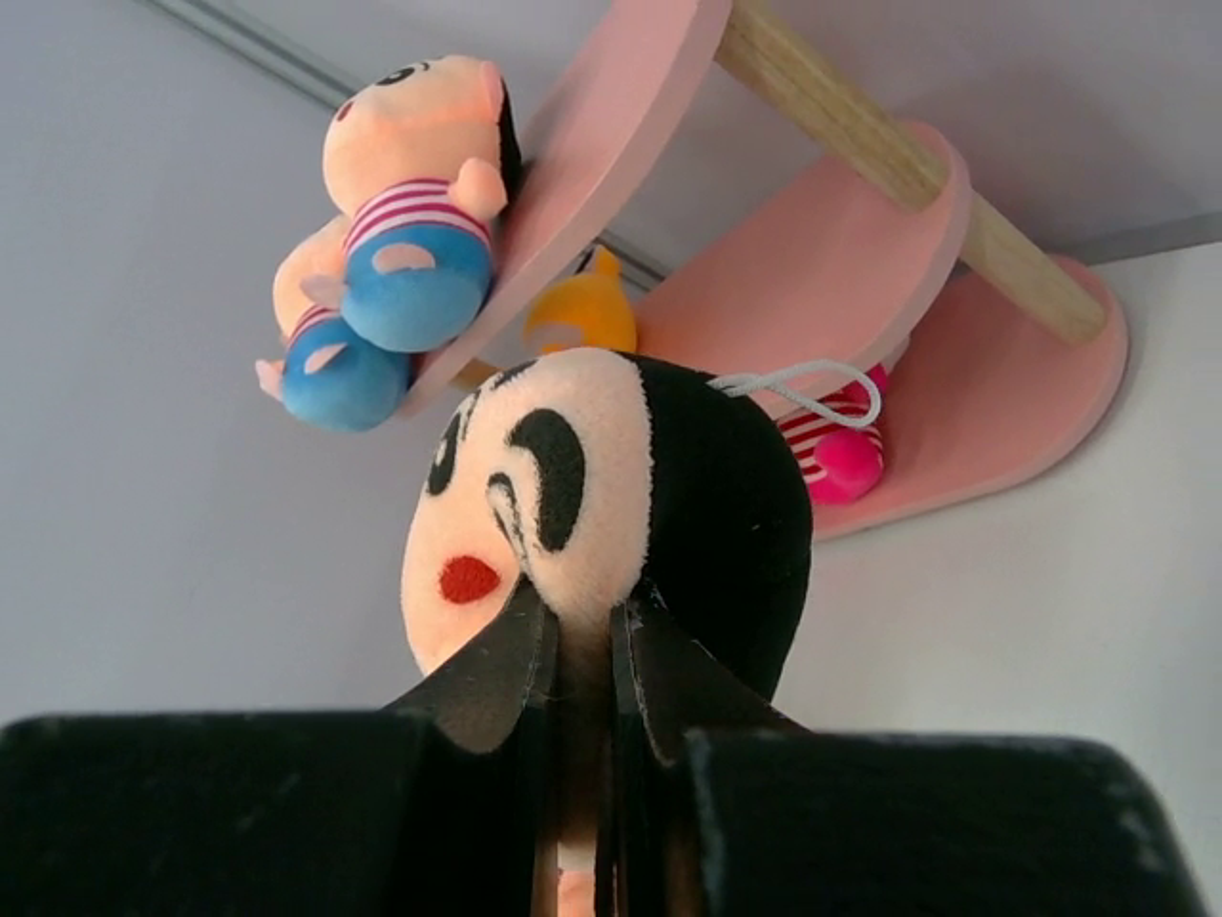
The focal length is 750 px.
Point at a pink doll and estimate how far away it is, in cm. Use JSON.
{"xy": [422, 157], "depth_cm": 38.9}
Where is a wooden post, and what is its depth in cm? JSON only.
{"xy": [766, 56], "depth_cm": 33.0}
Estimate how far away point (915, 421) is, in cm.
55.7
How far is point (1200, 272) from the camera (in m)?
0.452
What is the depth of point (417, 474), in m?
0.747
